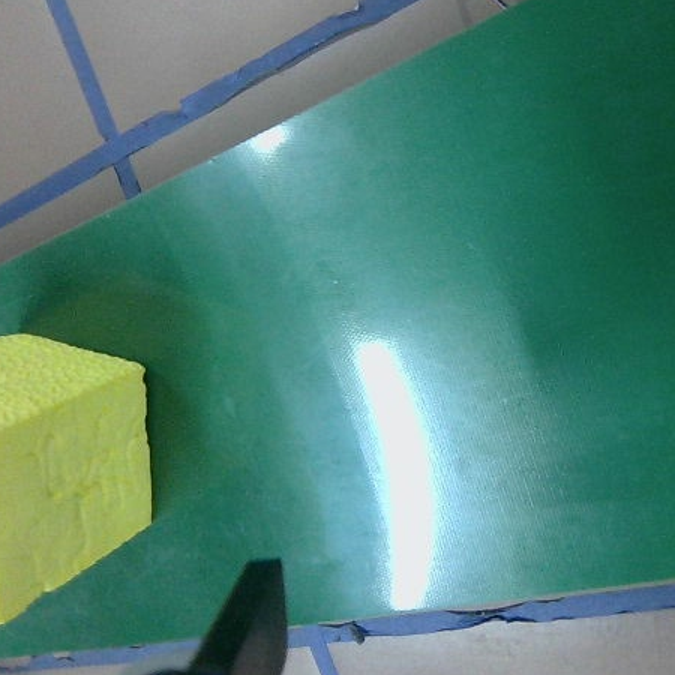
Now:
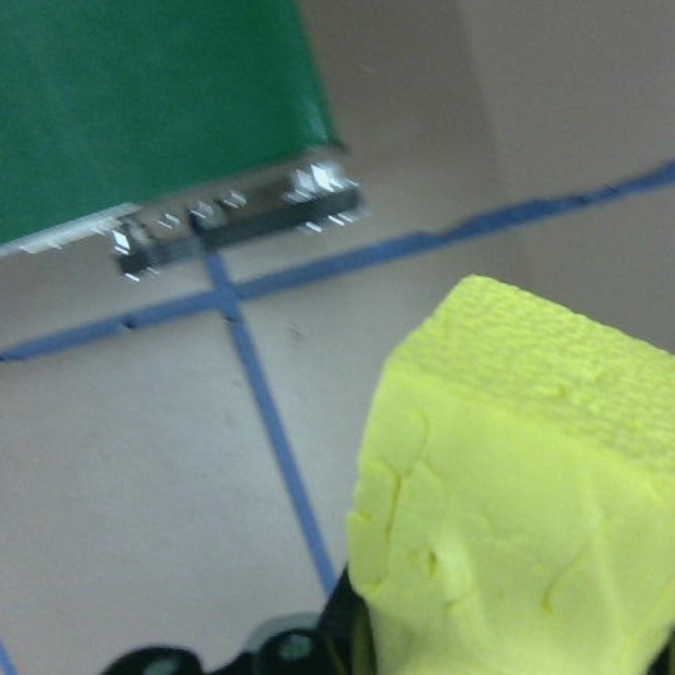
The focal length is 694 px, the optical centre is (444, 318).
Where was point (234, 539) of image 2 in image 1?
out of view
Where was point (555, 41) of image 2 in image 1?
out of view
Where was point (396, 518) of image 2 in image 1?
moved
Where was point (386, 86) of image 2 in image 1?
out of view
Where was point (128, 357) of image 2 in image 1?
out of view
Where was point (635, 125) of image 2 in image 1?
out of view
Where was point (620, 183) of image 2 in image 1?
out of view
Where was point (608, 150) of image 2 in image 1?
out of view
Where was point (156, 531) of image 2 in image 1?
out of view
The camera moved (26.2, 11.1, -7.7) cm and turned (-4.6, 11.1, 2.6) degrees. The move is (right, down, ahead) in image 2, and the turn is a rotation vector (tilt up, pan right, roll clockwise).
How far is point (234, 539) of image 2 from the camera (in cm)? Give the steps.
In image 1: out of view, so can't triangulate
Depth ≈ 38.4 cm
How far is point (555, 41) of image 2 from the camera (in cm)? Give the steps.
In image 1: out of view, so can't triangulate
Depth ≈ 27.9 cm
